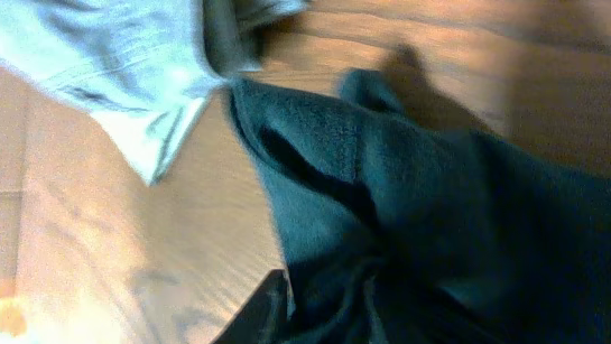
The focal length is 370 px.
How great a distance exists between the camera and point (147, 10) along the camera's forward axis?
0.743 ft

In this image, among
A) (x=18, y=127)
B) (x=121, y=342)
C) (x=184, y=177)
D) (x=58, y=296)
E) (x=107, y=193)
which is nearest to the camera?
(x=184, y=177)

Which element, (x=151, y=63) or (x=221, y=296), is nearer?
(x=151, y=63)

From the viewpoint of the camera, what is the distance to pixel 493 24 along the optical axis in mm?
149

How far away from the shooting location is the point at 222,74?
0.630ft

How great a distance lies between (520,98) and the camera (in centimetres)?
14.2

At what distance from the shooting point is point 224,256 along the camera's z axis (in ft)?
0.897

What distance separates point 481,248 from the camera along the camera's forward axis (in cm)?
12.0

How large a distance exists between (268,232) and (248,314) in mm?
173

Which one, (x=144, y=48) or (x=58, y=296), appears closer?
(x=144, y=48)

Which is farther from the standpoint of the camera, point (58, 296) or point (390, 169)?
point (58, 296)

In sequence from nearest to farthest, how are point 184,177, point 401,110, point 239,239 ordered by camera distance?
point 401,110 < point 239,239 < point 184,177

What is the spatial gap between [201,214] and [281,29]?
156 millimetres

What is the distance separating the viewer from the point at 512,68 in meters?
0.144

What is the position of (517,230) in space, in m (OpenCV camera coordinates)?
(0.078, 0.021, 0.130)

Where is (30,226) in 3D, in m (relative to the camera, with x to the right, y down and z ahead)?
(-0.487, 0.097, 0.664)

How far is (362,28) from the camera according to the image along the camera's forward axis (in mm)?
194

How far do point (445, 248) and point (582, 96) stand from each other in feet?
0.261

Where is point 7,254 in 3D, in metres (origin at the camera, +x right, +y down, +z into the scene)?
(-0.568, 0.158, 0.718)

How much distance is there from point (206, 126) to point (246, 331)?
9.79 inches

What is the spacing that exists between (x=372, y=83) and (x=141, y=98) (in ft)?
0.507

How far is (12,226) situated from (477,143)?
86.1 centimetres

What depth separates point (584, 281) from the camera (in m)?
0.121
